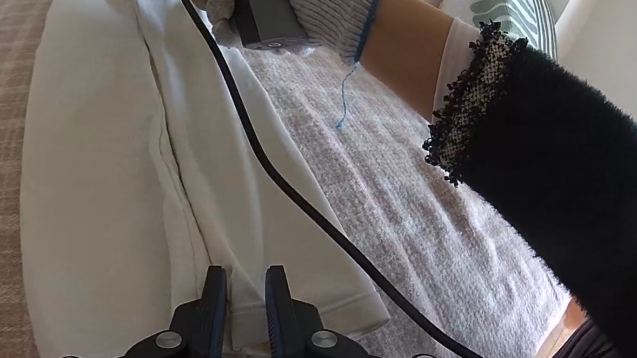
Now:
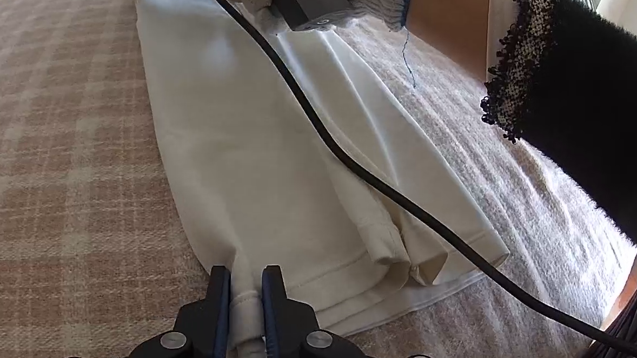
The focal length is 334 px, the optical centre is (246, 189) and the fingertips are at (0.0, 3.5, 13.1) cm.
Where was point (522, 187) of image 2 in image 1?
[437, 225]
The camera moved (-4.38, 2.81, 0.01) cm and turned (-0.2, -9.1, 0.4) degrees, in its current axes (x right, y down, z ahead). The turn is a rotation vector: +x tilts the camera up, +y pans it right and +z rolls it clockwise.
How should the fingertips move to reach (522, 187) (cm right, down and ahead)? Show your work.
In image 1: (437, 225)
Lens distortion: too large to triangulate
Estimated depth ≈ 20.4 cm
Right of the camera ≈ 22.7 cm
Down from the camera ≈ -0.2 cm
From the fingertips = (right, down, depth) − fingertips = (22.7, -0.2, 20.4) − (0.0, 3.5, 13.1) = (22.7, -3.7, 7.3) cm
Between the fingers? no
